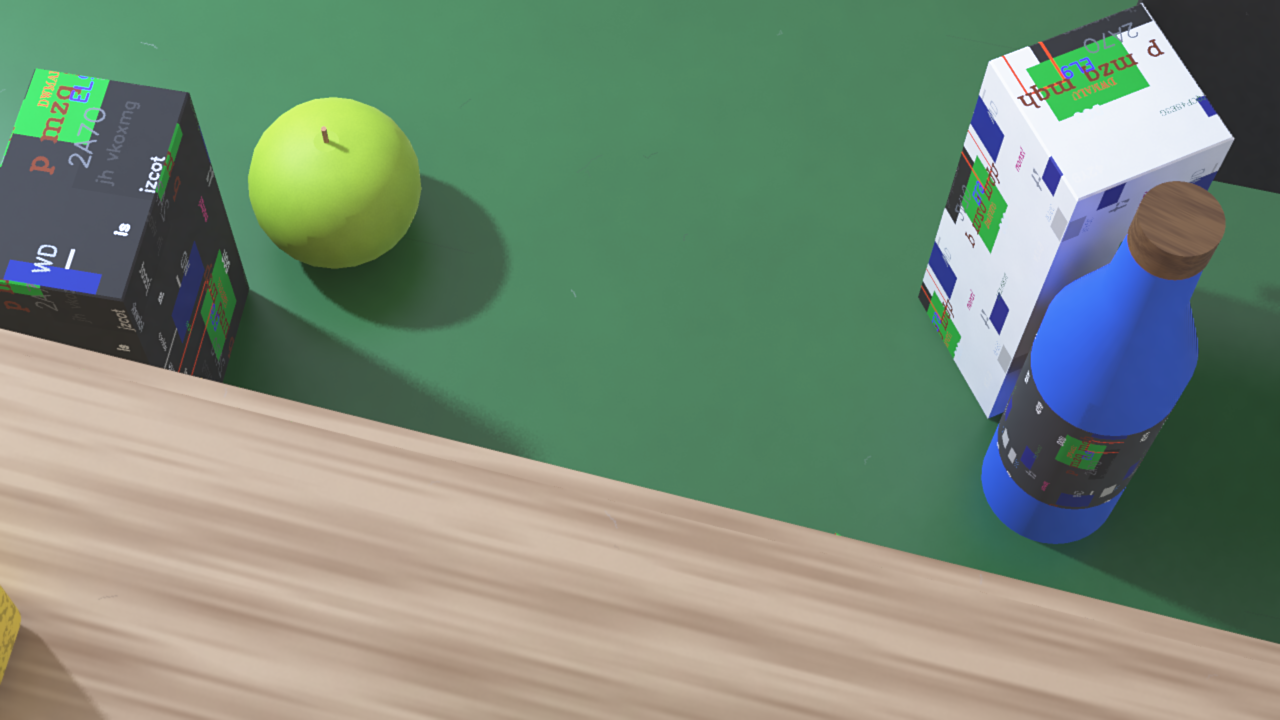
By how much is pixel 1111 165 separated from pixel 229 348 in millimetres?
401

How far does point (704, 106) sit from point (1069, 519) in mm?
272

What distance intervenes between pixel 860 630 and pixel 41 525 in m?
0.148

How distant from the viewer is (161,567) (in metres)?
0.372

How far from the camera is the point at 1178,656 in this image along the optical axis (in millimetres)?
369

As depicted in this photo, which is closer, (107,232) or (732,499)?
(107,232)

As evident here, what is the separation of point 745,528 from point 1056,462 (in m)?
0.487

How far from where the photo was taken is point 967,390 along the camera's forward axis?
94.4cm

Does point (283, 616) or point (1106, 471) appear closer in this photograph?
point (283, 616)

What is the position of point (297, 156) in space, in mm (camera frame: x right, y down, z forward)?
(-149, -89, 910)

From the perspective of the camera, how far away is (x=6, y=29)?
1.019 metres

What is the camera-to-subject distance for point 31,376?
15.28 inches

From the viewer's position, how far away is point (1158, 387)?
78.2 cm

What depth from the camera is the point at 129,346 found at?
807 millimetres

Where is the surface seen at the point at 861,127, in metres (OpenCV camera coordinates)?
(0.107, -0.112, 1.005)

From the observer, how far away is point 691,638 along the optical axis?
0.368m

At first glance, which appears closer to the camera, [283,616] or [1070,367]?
[283,616]

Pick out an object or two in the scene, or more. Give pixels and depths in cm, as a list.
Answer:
- box (117, 227): 78.5 cm
